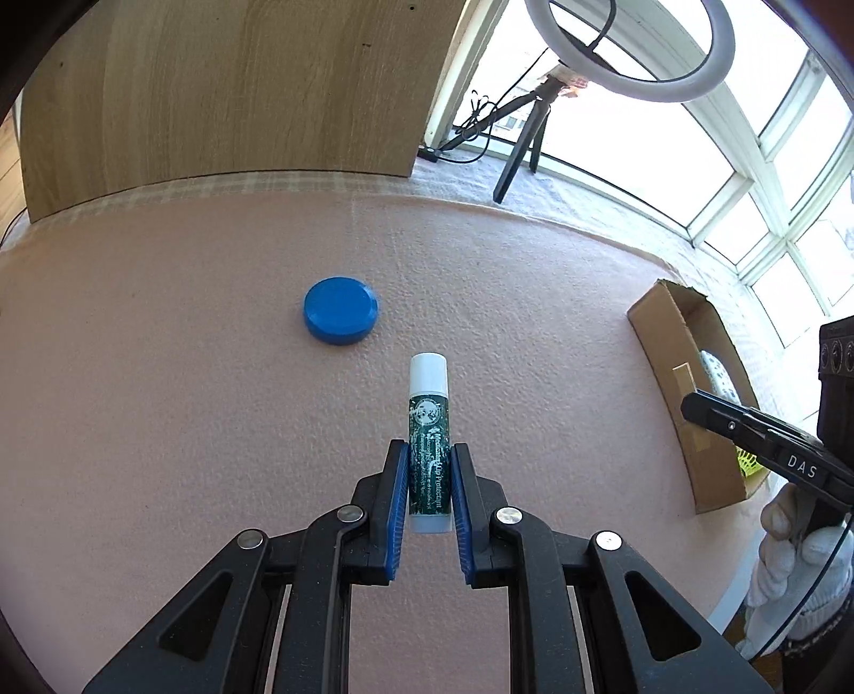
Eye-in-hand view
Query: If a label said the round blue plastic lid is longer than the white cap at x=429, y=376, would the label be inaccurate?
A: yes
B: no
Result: B
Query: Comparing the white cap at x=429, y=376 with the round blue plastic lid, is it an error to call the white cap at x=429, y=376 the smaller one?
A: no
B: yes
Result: A
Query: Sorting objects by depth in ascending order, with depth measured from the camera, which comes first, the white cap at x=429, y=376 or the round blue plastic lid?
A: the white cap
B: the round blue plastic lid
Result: A
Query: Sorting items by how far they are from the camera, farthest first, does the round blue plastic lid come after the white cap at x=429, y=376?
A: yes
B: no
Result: B
